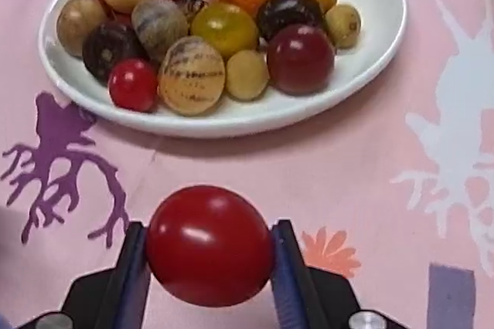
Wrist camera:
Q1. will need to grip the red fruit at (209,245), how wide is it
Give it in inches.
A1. My estimate is 1.2 inches.

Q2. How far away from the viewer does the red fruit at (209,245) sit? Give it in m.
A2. About 0.106 metres.

